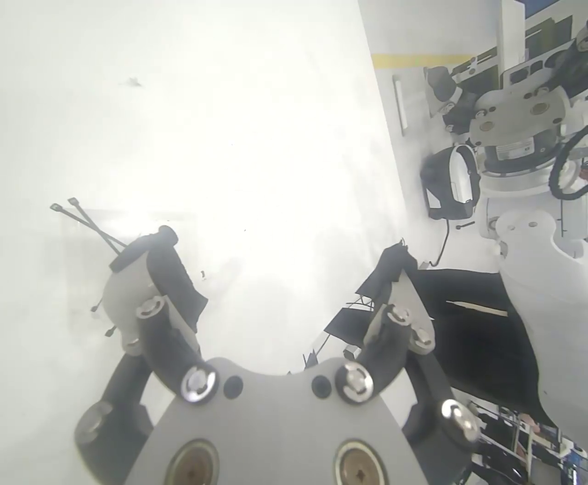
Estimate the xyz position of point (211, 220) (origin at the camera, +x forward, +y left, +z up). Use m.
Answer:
(0.252, 0.088, 0.025)

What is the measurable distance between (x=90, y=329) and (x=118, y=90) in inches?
8.98

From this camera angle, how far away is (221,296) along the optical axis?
25.9 centimetres

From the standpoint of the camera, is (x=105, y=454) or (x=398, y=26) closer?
(x=105, y=454)

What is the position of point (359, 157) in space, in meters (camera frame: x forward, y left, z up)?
(0.428, -0.160, 0.174)

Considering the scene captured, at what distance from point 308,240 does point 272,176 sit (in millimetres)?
121

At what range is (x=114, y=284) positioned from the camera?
83 mm

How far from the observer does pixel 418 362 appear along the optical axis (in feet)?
0.255

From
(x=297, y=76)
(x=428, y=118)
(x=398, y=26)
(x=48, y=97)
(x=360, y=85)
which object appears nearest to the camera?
(x=48, y=97)

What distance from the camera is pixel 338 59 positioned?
384 mm

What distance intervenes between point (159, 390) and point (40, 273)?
15.6 centimetres

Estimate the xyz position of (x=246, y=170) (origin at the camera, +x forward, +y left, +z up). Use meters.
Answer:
(0.280, 0.049, 0.097)

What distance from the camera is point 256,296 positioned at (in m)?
0.289

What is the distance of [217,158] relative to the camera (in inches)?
10.10

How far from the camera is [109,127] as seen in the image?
0.643ft

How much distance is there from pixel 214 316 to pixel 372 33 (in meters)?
2.370

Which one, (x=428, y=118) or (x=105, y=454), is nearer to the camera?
(x=105, y=454)

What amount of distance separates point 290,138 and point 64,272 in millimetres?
312

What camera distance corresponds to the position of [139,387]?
2.94 inches

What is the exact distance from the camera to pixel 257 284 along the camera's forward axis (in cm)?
29.0

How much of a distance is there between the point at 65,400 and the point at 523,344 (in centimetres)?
75.4

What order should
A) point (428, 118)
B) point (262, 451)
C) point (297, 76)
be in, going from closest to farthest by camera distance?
point (262, 451) → point (297, 76) → point (428, 118)

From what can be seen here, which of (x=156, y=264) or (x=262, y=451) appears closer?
(x=262, y=451)
